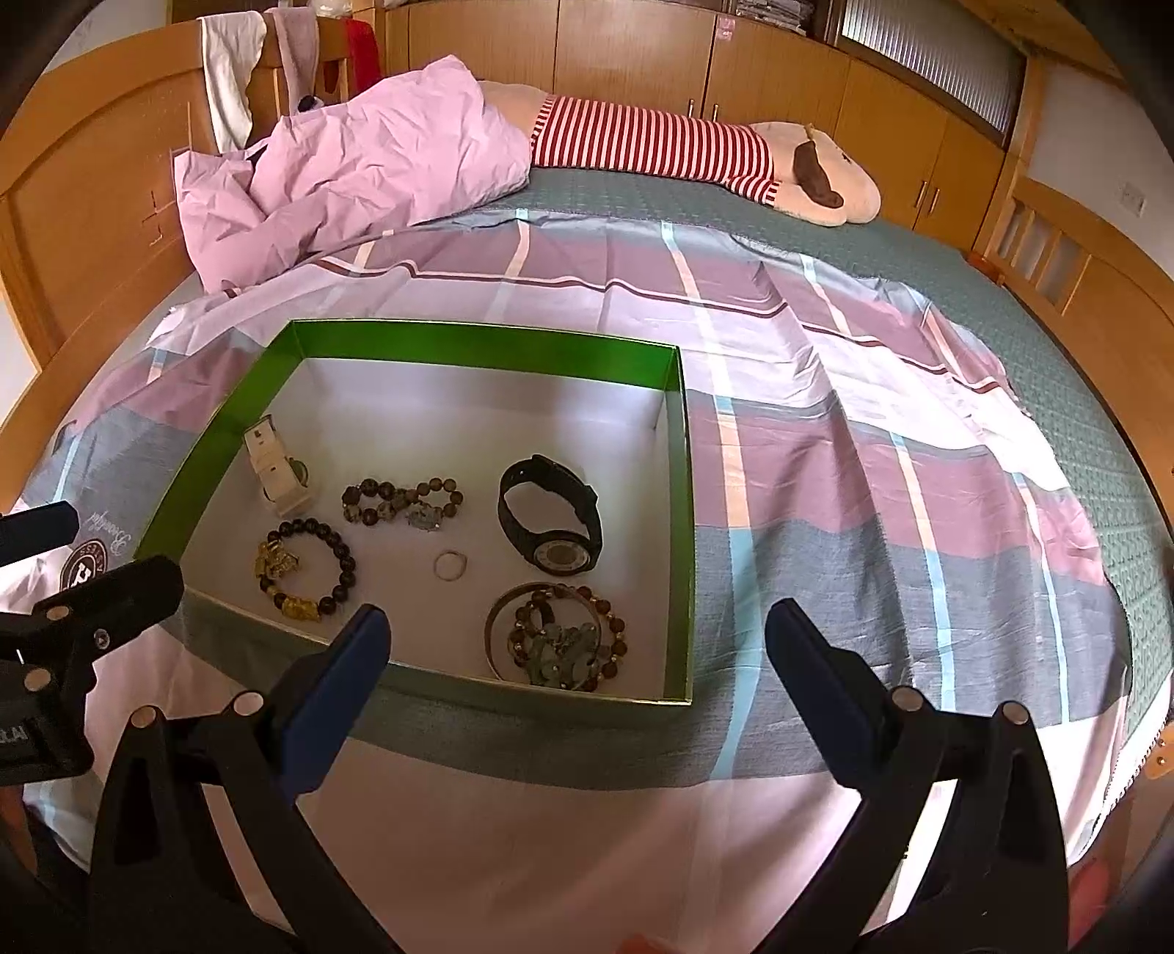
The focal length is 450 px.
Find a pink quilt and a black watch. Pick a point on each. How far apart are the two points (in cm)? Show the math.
Pink quilt: pixel (417, 147), depth ~ 48.4 cm
Black watch: pixel (556, 551), depth ~ 22.9 cm
Offset across the image ~ 55.0 cm
Depth offset = 48.4 - 22.9 = 25.5 cm
Straight-line distance = sqrt(offset across the image**2 + depth offset**2) = sqrt(55.0**2 + 25.5**2) = 60.6 cm
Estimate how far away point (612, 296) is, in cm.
42.6
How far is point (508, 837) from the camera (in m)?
0.156
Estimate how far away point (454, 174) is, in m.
0.521
